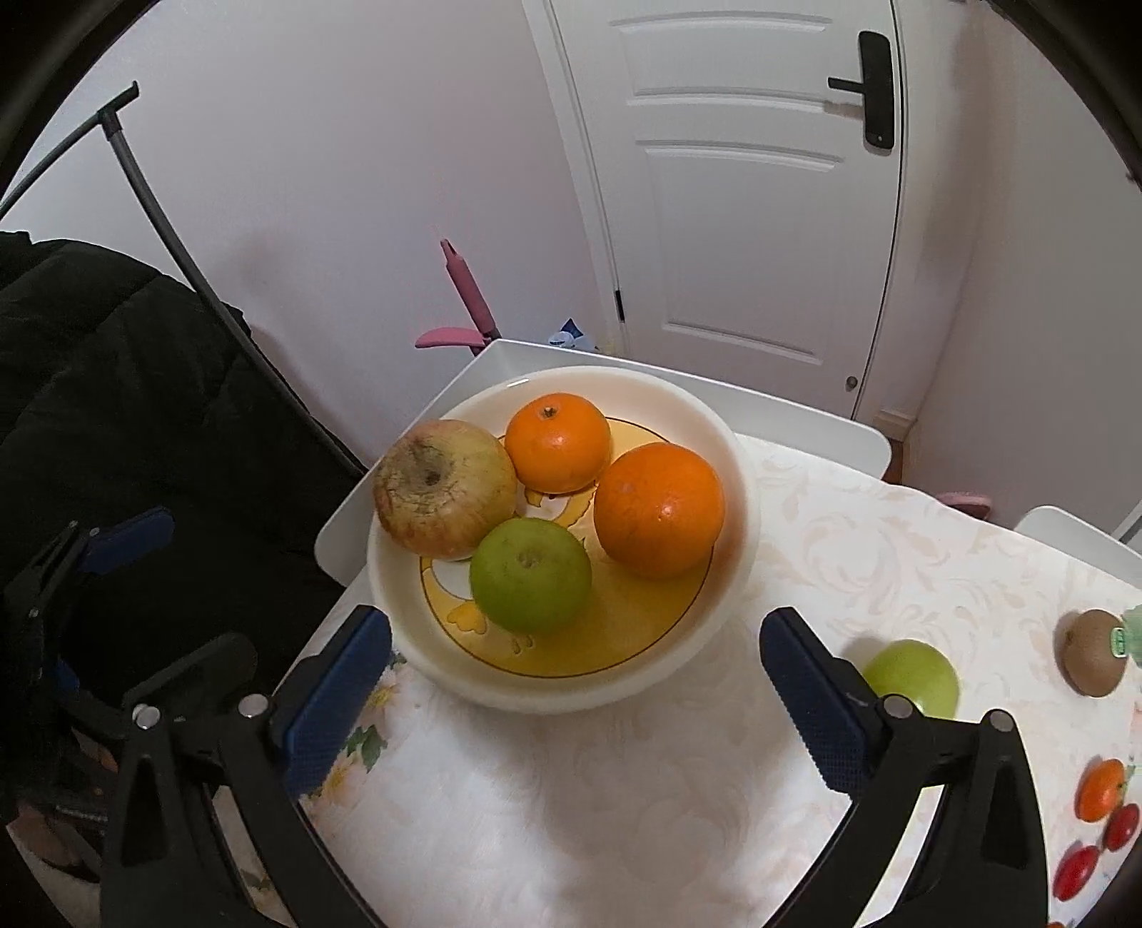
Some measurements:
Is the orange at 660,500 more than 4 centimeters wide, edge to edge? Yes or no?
yes
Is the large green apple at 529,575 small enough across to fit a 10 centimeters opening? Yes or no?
yes
